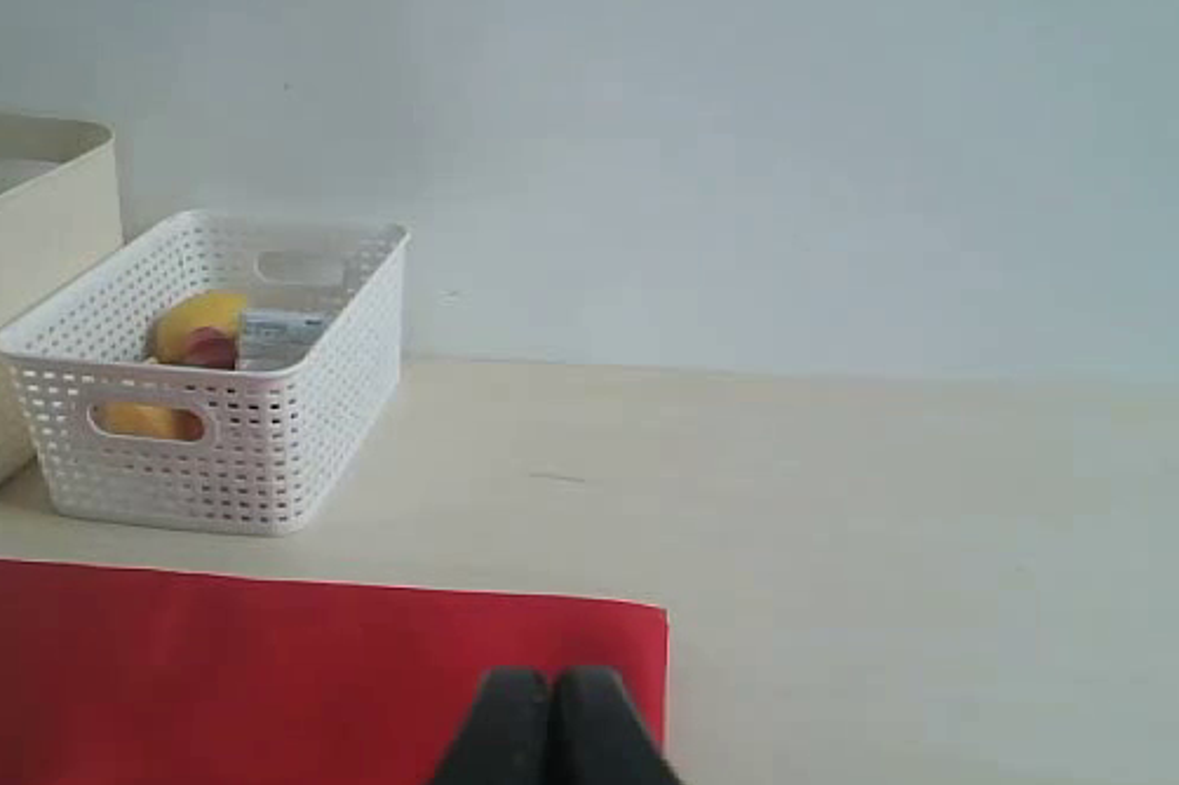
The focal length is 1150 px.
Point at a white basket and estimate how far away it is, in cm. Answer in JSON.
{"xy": [283, 431], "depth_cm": 51.7}
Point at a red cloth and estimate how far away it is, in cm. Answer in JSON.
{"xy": [85, 783], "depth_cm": 39.9}
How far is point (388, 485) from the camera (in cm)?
58.8
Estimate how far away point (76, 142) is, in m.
0.665
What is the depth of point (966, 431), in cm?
64.8
